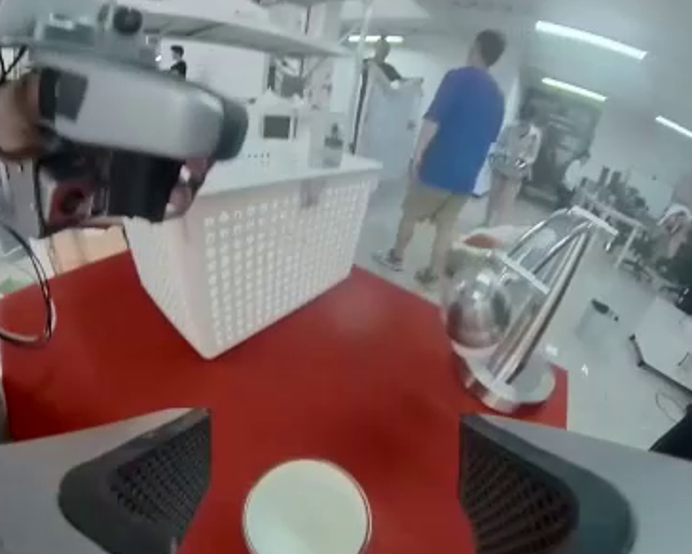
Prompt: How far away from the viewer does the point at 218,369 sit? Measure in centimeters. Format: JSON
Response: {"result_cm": 33.1}

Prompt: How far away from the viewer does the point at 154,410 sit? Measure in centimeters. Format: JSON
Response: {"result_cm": 26.4}

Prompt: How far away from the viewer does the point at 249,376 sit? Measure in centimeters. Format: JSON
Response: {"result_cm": 33.0}

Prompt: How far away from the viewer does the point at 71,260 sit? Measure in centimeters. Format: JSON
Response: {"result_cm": 105.4}

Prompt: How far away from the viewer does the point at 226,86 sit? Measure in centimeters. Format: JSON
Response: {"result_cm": 417.5}

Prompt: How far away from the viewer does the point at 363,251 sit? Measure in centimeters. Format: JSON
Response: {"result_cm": 263.0}

